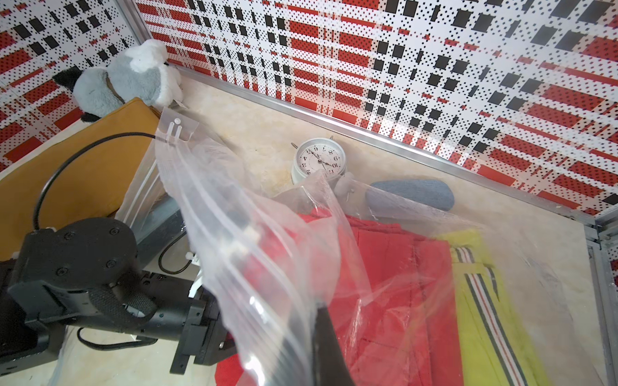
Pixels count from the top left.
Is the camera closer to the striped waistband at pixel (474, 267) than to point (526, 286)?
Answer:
yep
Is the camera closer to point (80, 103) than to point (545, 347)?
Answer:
nope
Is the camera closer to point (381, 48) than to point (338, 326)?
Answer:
nope
